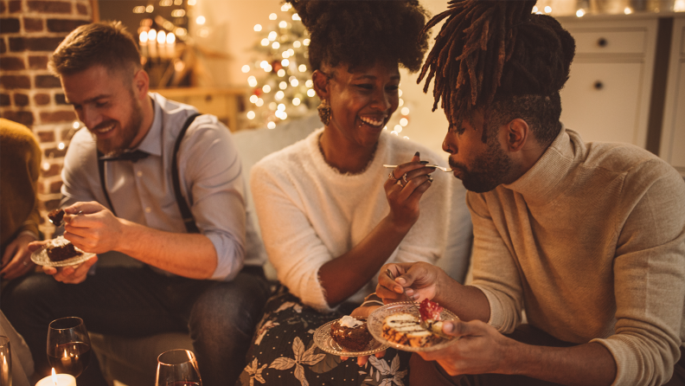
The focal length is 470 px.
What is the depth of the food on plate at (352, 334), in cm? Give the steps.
Edges: (330, 335), (371, 335)
Real size ≈ 9.5 cm
Apparent size = 371 - 330 = 41 px
Distance from the camera = focal length × real size / apparent size = 470 × 9.5 / 41 = 108.9 cm
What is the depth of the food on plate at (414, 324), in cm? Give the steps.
Edges: (382, 333), (449, 338)
Real size ≈ 13.6 cm
Apparent size = √((449 - 382)² + (338 - 333)²) = 67 px
Distance from the camera = focal length × real size / apparent size = 470 × 13.6 / 67 = 95.4 cm
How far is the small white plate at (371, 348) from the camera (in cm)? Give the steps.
Edges: (316, 328), (374, 354)
Real size ≈ 15.1 cm
Apparent size = √((374 - 316)² + (354 - 328)²) = 64 px
Distance from the camera = focal length × real size / apparent size = 470 × 15.1 / 64 = 110.9 cm
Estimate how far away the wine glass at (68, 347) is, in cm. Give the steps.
Edges: (75, 316), (75, 377)
Real size ≈ 14.8 cm
Apparent size = 377 - 316 = 61 px
Distance from the camera = focal length × real size / apparent size = 470 × 14.8 / 61 = 114.0 cm
